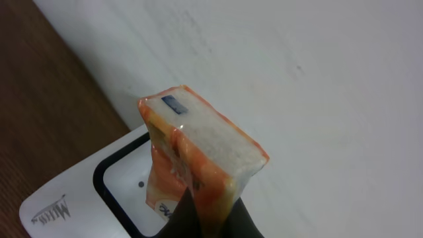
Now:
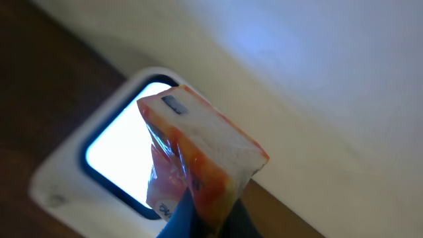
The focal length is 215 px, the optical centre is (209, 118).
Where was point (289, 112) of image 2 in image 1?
[256, 175]
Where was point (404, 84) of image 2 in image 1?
[334, 166]
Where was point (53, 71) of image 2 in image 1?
[62, 97]
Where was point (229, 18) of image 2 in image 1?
[225, 95]
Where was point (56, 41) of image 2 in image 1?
[71, 74]
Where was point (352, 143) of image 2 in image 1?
[300, 209]
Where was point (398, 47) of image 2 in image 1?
[330, 140]
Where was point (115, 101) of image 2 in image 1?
[129, 134]
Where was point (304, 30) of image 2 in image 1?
[275, 115]
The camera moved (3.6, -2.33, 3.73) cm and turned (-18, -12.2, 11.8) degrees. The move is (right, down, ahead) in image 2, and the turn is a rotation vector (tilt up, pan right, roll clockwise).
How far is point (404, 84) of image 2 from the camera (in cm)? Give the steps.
Same point in image 1: (334, 166)
Lens distortion: small
Corrected for the turn = (334, 166) rotated by (18, 12.2, -11.8) degrees = (406, 64)
Shift in y = 64 - 84 = -20 px
Pixels from centre = 64 - 118 = -54 px
Depth = (focal length × move down - pixels from centre × move ahead) / shift = (215 × (-2.33) - (-54) × 3.73) / (-20) = (-500.95 - (-201.42)) / (-20) = -299.53 / (-20) = 15.0 cm
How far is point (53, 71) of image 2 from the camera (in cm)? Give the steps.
Same point in image 1: (62, 97)
Lens distortion: small
Corrected for the turn = (62, 97) rotated by (18, 12.2, -11.8) degrees = (108, 57)
Shift in x = 108 - 53 = 55 px
Pixels from centre = 108 - 209 = -101 px
Depth = (focal length × move right - pixels from centre × move ahead) / shift = (215 × 3.6 - (-101) × 3.73) / 55 = (774 - (-376.73)) / 55 = 1150.73 / 55 = 20.9 cm
